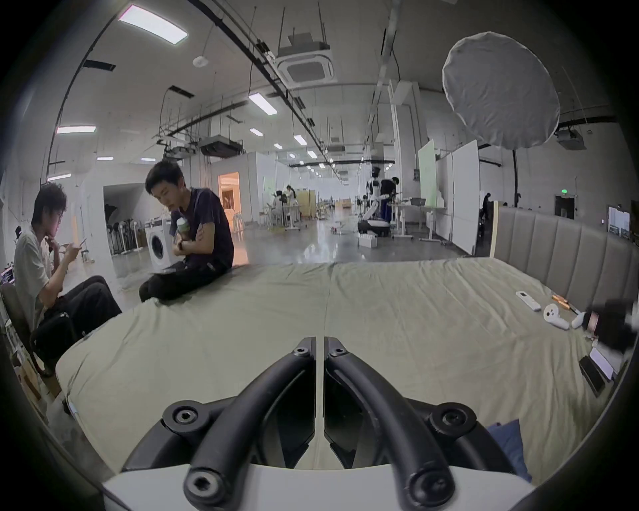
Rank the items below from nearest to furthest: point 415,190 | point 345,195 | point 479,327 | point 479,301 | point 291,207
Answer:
point 479,327 → point 479,301 → point 415,190 → point 291,207 → point 345,195

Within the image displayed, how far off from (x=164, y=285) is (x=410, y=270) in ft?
3.747

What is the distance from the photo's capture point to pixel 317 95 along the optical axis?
16.430 feet

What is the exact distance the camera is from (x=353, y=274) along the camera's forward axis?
878 millimetres

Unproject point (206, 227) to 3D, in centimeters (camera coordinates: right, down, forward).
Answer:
(-57.0, -14.9, 83.8)

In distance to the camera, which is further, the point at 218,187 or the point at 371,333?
the point at 218,187

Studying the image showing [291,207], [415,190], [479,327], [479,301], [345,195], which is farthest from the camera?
[345,195]

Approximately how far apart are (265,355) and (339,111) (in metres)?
7.873

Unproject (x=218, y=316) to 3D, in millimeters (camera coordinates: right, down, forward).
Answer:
(-344, 204, 566)

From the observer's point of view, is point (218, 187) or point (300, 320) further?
point (218, 187)

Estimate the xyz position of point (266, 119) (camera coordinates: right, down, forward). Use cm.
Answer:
(-201.8, -515.2, 576.5)

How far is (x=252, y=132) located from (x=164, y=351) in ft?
27.225

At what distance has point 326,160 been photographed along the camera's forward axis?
684.6 centimetres

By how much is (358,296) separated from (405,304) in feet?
0.565

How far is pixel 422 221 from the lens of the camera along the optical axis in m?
4.849

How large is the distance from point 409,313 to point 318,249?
294.4 cm

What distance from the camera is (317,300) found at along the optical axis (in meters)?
0.664

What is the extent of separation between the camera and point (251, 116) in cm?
548.0

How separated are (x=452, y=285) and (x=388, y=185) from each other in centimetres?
409.4

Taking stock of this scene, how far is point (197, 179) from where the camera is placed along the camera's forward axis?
236.03 inches

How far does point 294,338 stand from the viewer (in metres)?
0.468

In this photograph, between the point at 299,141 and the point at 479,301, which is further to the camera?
the point at 299,141

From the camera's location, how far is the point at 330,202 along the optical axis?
6841 mm
